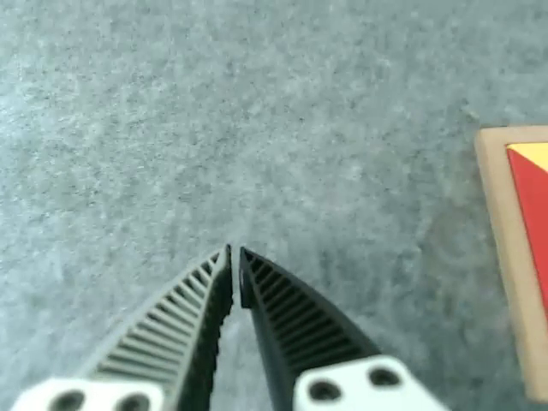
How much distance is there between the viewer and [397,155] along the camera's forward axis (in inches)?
7.18

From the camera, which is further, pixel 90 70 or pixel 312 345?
pixel 90 70

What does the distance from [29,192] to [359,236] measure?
0.157m

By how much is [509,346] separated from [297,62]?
16.1cm

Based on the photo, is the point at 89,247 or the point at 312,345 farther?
the point at 89,247

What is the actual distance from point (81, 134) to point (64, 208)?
0.039 meters

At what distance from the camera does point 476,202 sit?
17.3cm

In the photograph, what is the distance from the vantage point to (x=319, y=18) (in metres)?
0.209

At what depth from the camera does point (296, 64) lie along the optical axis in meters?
0.205

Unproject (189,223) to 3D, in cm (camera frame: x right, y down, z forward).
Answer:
(-3.5, 1.0, 17.9)

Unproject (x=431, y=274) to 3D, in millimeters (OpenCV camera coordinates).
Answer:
(70, 31, 166)

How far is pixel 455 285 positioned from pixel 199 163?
126 millimetres

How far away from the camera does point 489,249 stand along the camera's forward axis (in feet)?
0.547

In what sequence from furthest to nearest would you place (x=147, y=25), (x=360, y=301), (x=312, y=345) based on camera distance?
(x=147, y=25), (x=360, y=301), (x=312, y=345)

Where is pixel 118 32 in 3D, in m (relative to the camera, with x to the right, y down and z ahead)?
(-0.080, -0.093, 0.214)

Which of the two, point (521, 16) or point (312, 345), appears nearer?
point (312, 345)

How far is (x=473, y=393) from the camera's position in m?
0.151

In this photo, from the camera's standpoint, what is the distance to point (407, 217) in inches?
6.83

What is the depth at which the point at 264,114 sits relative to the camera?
197 mm

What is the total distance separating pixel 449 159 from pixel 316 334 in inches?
4.97

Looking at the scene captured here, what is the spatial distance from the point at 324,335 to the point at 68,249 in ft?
0.449

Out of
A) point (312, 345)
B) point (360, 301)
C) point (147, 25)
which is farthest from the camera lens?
point (147, 25)

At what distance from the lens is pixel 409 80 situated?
0.194 m
